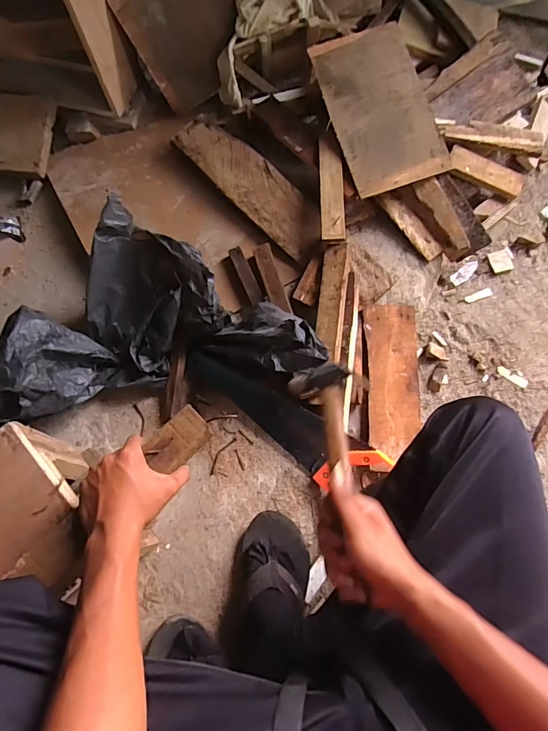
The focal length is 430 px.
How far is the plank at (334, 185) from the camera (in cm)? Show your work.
Endpoints: (329, 129), (334, 242)
True size ~ 22.1 cm
Size in the image = sqrt((334 - 329)**2 + (242 - 129)**2) = 113 px
Distance = focal length * true size / size in the image = 430 * 22.1 / 113 = 84.1 cm
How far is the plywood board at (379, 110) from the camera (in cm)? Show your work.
Endpoints: (351, 35), (407, 185)
True size ~ 32.3 cm
Size in the image = sqrt((407 - 351)**2 + (185 - 35)**2) = 160 px
Distance = focal length * true size / size in the image = 430 * 32.3 / 160 = 86.8 cm
